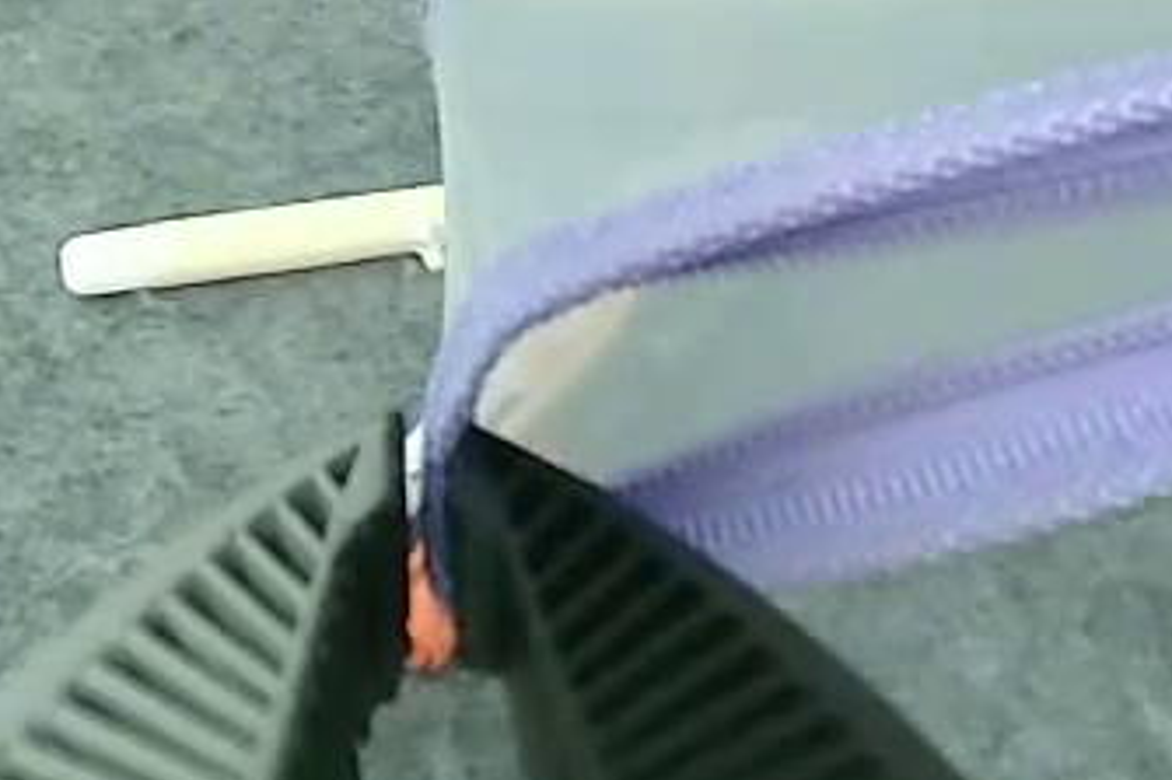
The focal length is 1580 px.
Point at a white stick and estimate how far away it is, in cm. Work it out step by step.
Position in the image: (250, 243)
Endpoints: (57, 256), (440, 228)
Size in the image = √((440 − 57)² + (256 − 228)²) = 384 px
Physical size ≈ 6.8 cm
Distance from the camera = focal length × physical size ÷ size in the image = 1580 × 6.8 ÷ 384 = 28.0 cm
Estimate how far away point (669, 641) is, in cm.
10.5
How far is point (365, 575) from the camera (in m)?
0.11
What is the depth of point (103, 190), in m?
0.30
